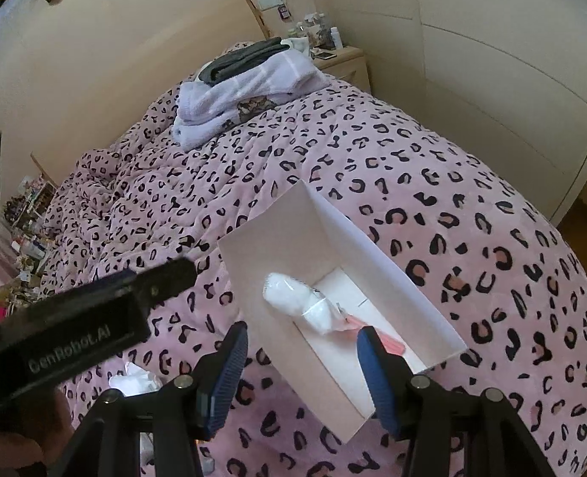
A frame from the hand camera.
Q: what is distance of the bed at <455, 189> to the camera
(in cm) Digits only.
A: 38.7
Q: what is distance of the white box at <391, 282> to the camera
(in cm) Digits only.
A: 19.3
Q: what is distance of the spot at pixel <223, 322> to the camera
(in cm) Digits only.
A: 39.5
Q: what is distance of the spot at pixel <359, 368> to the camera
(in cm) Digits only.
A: 29.3
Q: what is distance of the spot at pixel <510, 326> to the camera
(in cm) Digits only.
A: 24.8
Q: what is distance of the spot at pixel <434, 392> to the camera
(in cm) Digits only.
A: 6.5
